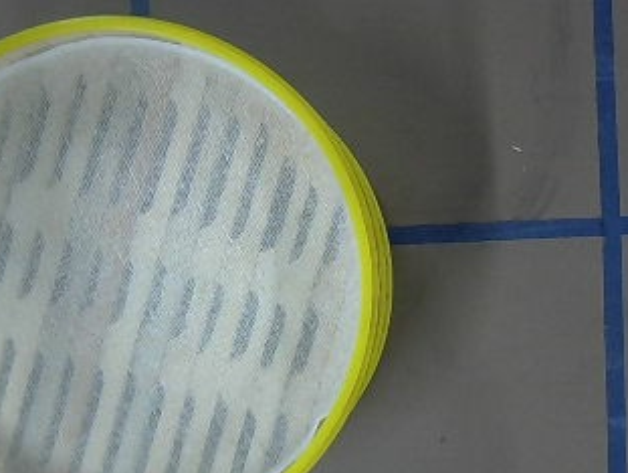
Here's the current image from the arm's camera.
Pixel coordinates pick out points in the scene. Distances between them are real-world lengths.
the spot at pixel (106, 425) ↔ the spot at pixel (364, 306) distance: 13 cm.
the spot at pixel (61, 199) range from camera: 42 cm.
lens-to-spot at pixel (592, 465) distance: 48 cm.
the spot at pixel (289, 188) or the spot at pixel (509, 346) in front: The spot at pixel (289, 188).
viewer distance to the spot at pixel (364, 306): 37 cm.
depth of the spot at pixel (106, 425): 42 cm.
depth of the spot at pixel (73, 237): 42 cm.
spatial distance the spot at pixel (73, 237) to the spot at pixel (592, 465): 28 cm.
